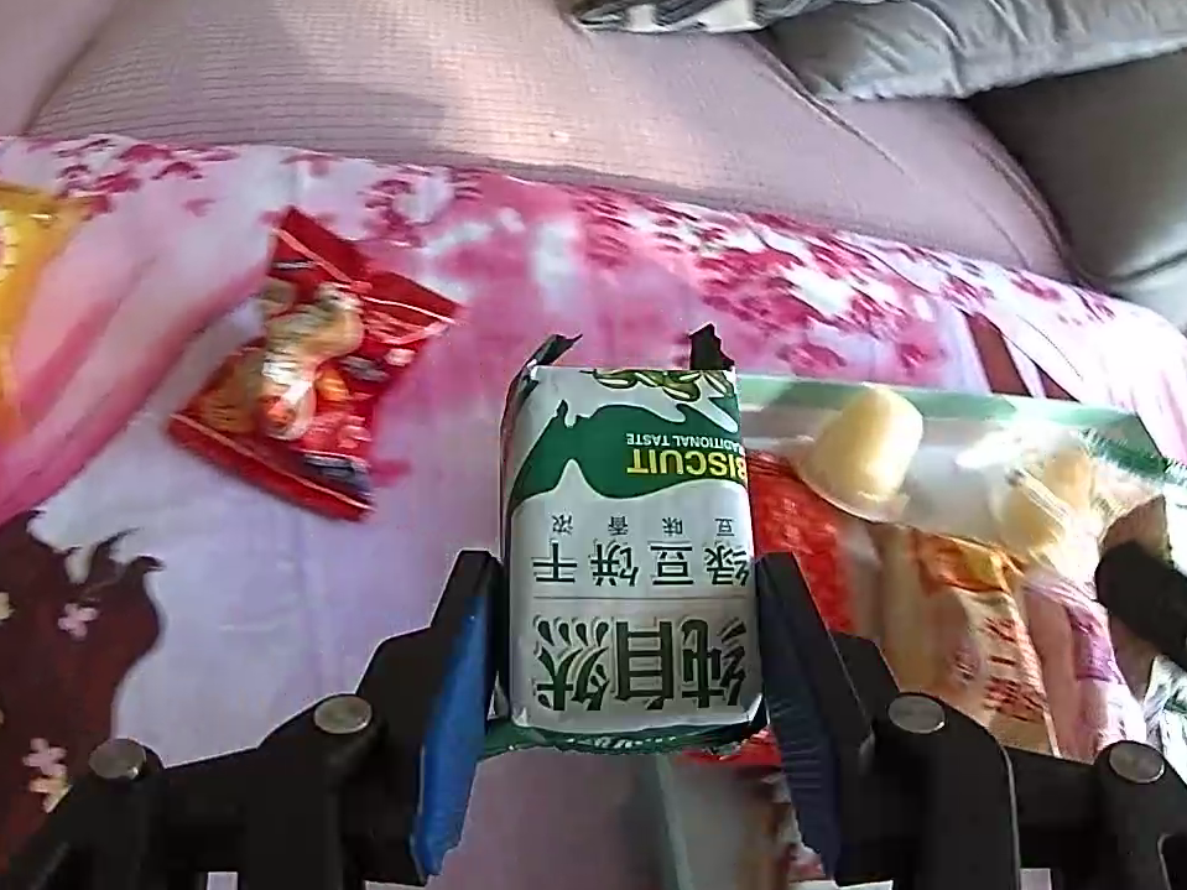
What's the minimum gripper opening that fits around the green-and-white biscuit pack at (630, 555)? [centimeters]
Maybe 3.9cm.
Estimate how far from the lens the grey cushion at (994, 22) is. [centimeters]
Close to 48.0cm.
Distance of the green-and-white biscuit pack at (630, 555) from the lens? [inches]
4.4in or so.
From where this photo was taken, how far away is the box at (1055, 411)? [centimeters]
Roughly 31.8cm from the viewpoint.
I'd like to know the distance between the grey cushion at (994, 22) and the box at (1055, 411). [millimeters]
337mm or so.
